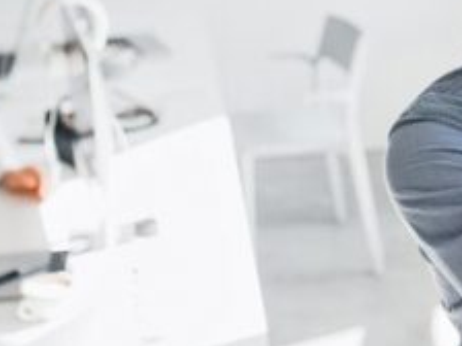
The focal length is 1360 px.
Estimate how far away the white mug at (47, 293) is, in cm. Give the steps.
Opposite edges: (19, 292), (71, 292)
Actual size: about 8.0 cm
Size in pixels = 71 - 19 = 52 px
Depth = focal length * actual size / size in pixels = 1360 * 8.0 / 52 = 209.2 cm
